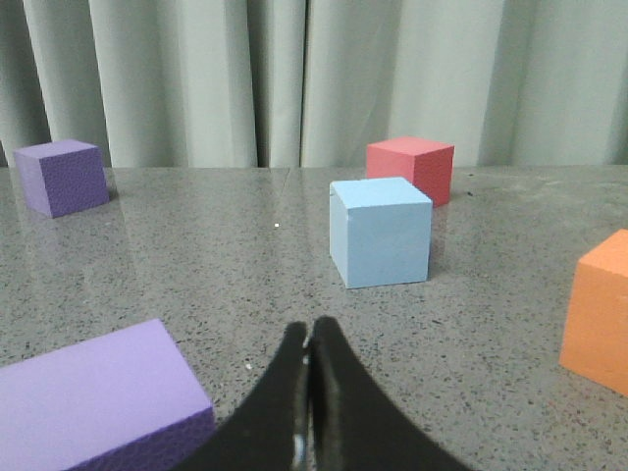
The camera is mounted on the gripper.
<question>What's the camera's distance to the red cube located at <411, 167>?
(a) 25.1 cm (b) 45.2 cm</question>
<answer>b</answer>
<question>In terms of distance to the camera, which is greater: pixel <106, 282> or pixel <466, 235>?
(a) pixel <466, 235> (b) pixel <106, 282></question>
<answer>a</answer>
<question>What's the distance to pixel <320, 205> from the camera position?
(a) 34.8 cm (b) 49.7 cm (c) 24.4 cm (d) 71.1 cm</question>
<answer>b</answer>
<question>Please determine whether pixel <385, 169> is closer to the camera than pixel <490, 385>.
(a) No (b) Yes</question>
<answer>a</answer>
